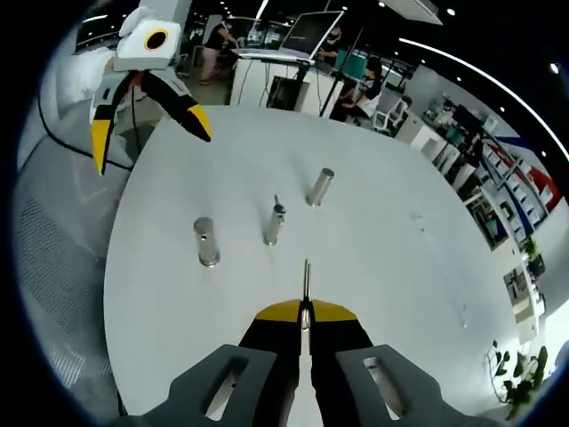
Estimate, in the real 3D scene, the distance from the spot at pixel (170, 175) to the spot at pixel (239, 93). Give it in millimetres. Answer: Close to 1880 mm.
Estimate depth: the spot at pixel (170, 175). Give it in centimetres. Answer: Somewhere near 25 cm.
